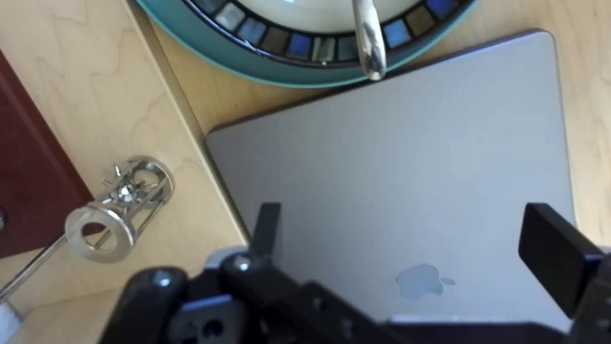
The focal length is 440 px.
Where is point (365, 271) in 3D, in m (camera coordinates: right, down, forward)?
(0.050, 0.083, 0.374)

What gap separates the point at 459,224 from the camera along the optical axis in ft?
1.13

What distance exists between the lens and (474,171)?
0.32 m

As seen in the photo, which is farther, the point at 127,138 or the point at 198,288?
the point at 127,138

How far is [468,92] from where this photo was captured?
297 millimetres

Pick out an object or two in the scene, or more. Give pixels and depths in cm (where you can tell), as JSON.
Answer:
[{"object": "fork", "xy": [368, 28]}, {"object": "hourglass", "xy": [107, 228], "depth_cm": 29.9}, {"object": "laptop", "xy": [409, 162], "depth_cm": 32.5}, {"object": "black bowl", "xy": [274, 40], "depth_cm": 26.8}, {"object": "teal plate", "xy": [216, 49], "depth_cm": 30.1}]

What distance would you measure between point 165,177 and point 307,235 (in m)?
0.12

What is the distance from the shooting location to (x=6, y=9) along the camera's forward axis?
0.31 m

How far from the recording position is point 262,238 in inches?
5.16

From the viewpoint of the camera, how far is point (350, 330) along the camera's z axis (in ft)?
0.28

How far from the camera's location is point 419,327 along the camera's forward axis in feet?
0.31

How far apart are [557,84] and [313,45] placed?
0.533 ft

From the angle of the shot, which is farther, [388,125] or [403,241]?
[403,241]

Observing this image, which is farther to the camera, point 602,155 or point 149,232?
point 149,232

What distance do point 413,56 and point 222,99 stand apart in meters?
0.14

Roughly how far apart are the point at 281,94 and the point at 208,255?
156 mm

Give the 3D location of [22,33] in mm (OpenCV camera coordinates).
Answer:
(-197, -97, 313)

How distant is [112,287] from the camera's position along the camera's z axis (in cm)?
41.6
